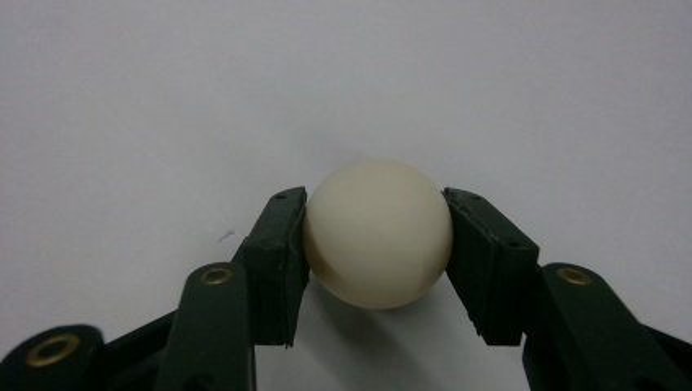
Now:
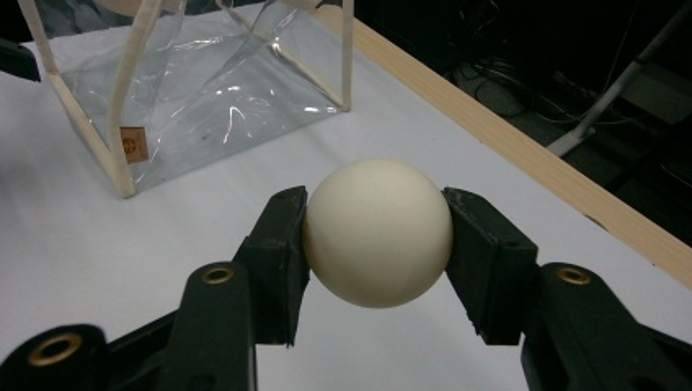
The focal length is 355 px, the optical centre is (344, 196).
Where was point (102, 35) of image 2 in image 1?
out of view
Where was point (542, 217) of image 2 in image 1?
out of view
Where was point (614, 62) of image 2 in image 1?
out of view
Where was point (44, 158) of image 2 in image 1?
out of view
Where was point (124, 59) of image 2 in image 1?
out of view
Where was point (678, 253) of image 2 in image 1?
out of view
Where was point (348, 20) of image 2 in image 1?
out of view
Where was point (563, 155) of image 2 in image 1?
out of view
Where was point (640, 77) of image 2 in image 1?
out of view
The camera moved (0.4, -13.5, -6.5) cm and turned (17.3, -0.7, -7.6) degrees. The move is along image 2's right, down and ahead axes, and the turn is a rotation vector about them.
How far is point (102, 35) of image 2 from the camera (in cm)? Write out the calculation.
In image 1: out of view, so can't triangulate
Depth ≈ 43.5 cm
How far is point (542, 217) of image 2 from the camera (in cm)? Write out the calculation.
In image 1: out of view, so can't triangulate
Depth ≈ 34.4 cm
